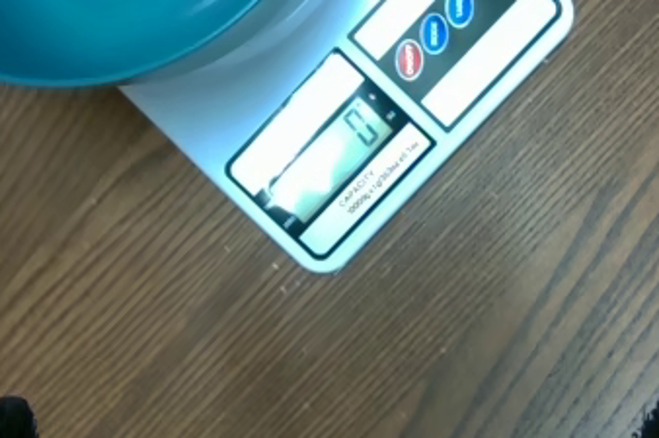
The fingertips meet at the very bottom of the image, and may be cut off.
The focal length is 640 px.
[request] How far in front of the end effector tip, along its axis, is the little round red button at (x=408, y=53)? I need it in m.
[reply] 0.183 m.
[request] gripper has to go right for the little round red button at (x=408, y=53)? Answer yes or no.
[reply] Yes.
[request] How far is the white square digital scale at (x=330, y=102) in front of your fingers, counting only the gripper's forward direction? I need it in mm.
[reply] 176 mm.
